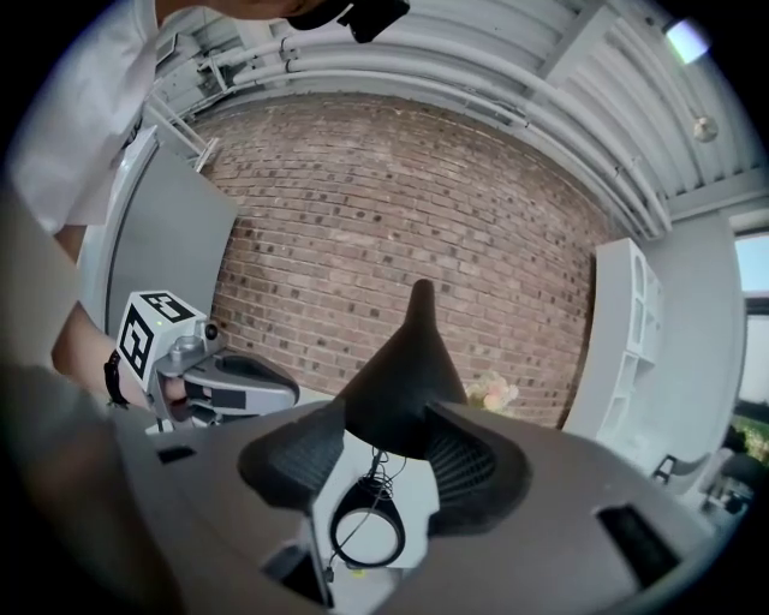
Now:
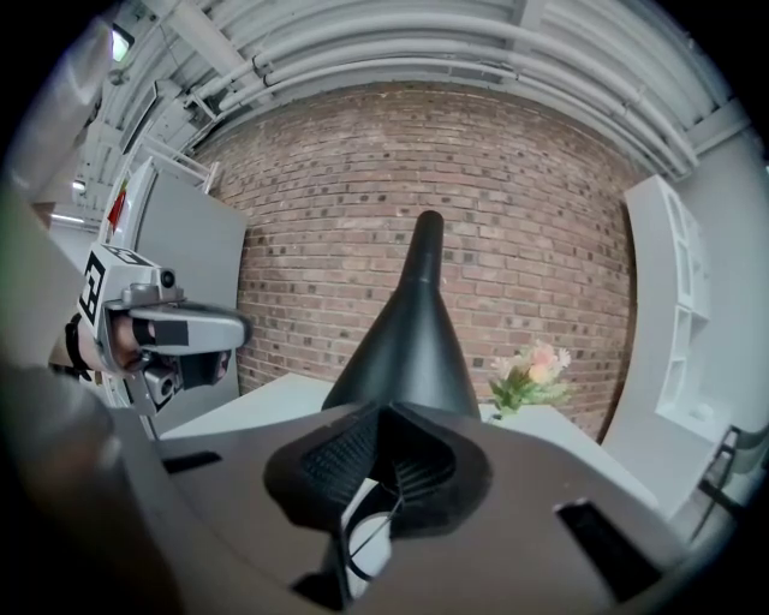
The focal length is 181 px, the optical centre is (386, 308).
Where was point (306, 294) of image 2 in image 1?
[289, 298]
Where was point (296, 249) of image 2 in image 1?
[284, 250]
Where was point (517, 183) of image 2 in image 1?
[501, 226]
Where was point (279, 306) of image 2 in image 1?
[258, 305]
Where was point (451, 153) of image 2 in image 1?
[448, 187]
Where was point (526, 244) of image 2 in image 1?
[498, 283]
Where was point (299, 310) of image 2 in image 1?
[279, 312]
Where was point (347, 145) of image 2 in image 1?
[353, 156]
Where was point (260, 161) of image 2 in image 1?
[261, 148]
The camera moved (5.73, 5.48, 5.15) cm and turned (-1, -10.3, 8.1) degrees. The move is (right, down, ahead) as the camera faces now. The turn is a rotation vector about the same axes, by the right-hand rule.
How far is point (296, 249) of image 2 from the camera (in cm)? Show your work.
In image 1: (284, 250)
Lens distortion: too large to triangulate
Estimated depth ≈ 77.0 cm
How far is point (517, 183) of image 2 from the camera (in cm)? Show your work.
In image 1: (501, 226)
Lens distortion: too large to triangulate
Estimated depth ≈ 62.7 cm
